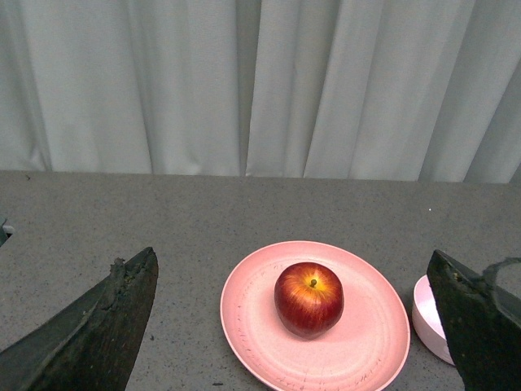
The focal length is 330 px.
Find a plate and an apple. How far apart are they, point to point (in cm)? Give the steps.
Plate: pixel (361, 354), depth ≈ 36.7 cm
Apple: pixel (308, 289), depth ≈ 35.8 cm
Offset across the image ≈ 9.9 cm
Depth offset = 36.7 − 35.8 = 0.9 cm
Distance = √(offset across the image² + depth offset²) = √(9.9² + 0.9²) = 9.9 cm
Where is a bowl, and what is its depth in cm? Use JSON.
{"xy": [426, 318], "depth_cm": 40.6}
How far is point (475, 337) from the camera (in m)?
0.079
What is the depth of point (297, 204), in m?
0.624
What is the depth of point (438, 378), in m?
0.359
